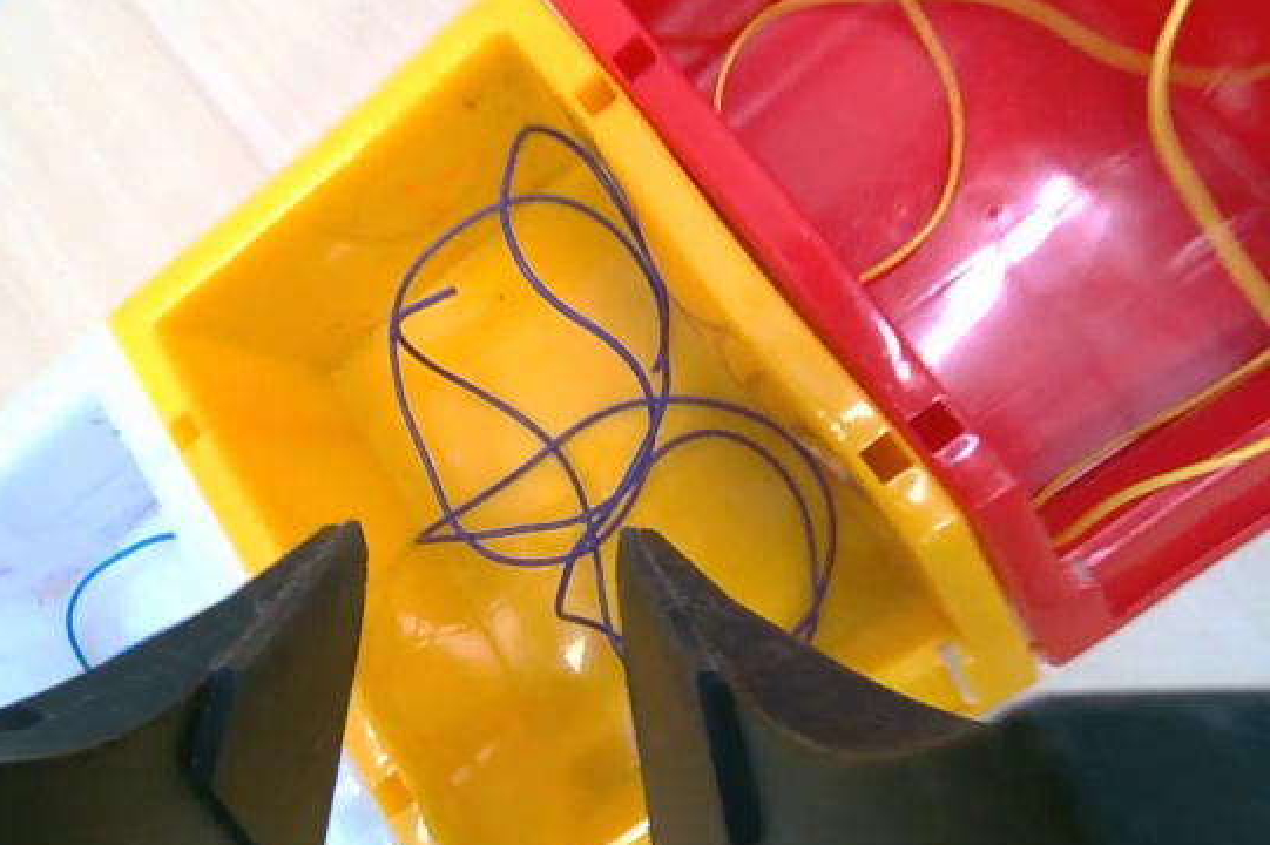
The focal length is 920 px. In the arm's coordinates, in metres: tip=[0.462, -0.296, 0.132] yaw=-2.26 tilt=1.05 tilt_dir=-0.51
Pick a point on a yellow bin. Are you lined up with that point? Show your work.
Yellow bin: pixel (489, 740)
Spot straight below the gripper: (614, 550)
Gap right in the picture ≈ -0.024 m
Gap up in the picture ≈ -0.045 m
Picture right, in the arm's axes = (cos(yaw), sin(yaw)) = (cos(-2.26), sin(-2.26)) = (-0.636, -0.772)
Picture up, in the arm's axes = (-sin(yaw), cos(yaw)) = (0.772, -0.636)
Move = gap right × picture right + gap up × picture up = -0.024 × (-0.636, -0.772) + (-0.045) × (0.772, -0.636) = (-0.019, 0.047) m
New position = tip + move = (0.462, -0.296) + (-0.019, 0.047) = (0.443, -0.249) m
Length of the move = √((-0.019)² + 0.047²) = 0.051 m
Lined up (within 0.02 m)? 0.051 ≥ 0.02, so no
